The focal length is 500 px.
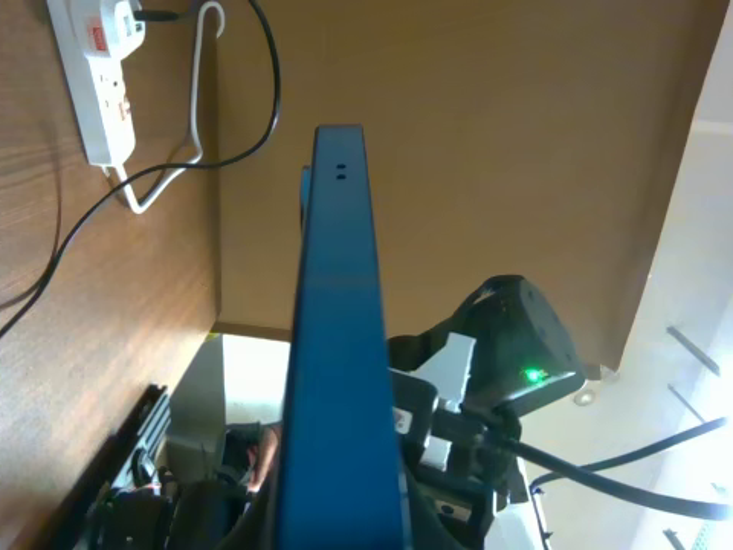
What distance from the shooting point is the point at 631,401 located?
8.698 feet

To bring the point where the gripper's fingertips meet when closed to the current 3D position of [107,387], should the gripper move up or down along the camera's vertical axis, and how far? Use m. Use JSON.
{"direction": "down", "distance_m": 0.089}

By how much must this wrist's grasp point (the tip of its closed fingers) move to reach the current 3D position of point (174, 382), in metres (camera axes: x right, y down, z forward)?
(-0.288, 0.130, 0.647)

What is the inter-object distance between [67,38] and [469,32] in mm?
582

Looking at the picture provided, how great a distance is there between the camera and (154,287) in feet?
2.09

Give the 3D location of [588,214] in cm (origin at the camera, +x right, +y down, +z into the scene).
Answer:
(37.6, -10.2, 85.6)

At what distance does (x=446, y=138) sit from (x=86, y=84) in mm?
559

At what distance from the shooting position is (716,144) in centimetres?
207.4

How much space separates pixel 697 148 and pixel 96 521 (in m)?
2.41

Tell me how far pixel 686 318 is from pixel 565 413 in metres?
0.75

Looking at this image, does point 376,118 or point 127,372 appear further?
point 376,118

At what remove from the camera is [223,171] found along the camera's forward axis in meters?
0.89

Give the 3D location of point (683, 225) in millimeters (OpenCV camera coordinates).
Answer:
(1393, -219, 2230)

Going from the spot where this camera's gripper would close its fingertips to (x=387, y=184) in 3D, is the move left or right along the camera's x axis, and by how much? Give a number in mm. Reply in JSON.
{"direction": "right", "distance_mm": 40}

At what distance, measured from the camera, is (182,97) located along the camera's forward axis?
674mm

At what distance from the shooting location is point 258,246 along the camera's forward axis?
0.93 metres

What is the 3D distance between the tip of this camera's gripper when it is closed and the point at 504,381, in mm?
184

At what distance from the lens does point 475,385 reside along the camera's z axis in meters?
0.27

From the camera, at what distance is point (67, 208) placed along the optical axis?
0.42 meters

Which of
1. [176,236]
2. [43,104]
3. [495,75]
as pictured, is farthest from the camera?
[495,75]

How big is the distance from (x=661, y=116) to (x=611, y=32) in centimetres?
15.4

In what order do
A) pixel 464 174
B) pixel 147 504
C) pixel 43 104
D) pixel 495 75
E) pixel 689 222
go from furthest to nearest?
pixel 689 222
pixel 464 174
pixel 495 75
pixel 147 504
pixel 43 104

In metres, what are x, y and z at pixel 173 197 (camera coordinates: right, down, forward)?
(-0.269, -0.107, 0.679)

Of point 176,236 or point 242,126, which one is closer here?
point 176,236

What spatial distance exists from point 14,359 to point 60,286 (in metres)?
0.08

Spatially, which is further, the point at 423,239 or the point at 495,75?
the point at 423,239

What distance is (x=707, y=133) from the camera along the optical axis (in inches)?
81.15
